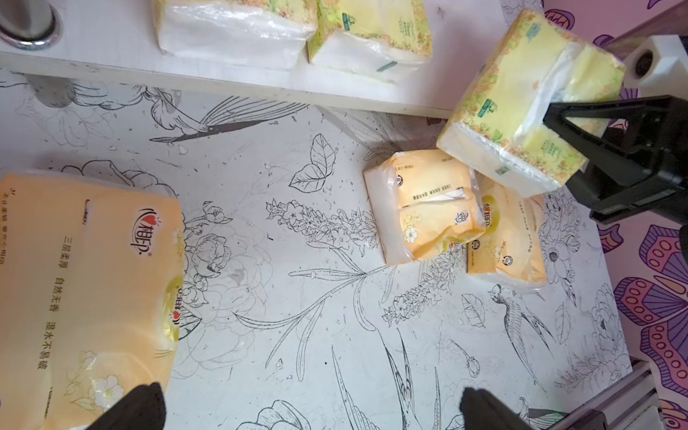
I'd like the distance from the camera to point [221, 345]. (Unit: millimeters)
approx. 230 mm
Find the distance between point [65, 295] and point [624, 104]. (Unit: millimeters)
approx. 380 mm
Let me know the depth of point [276, 55]. (Unit: millimeters)
approx. 210 mm
Between point [683, 95] and point [55, 364], which is at greater depth?
point [683, 95]
how far point [149, 133] from point [55, 364]
(Unit: millimeters)
approx. 157 mm
Would you say point [149, 133] lies more than 500 mm from where the camera is?
no
When you look at this picture and think about how far things are from the camera, which would you say is nearer, point [65, 295] or point [624, 104]?
point [65, 295]
Between point [221, 345] and point [683, 95], what's the distance in millimeters?
approx. 382 mm
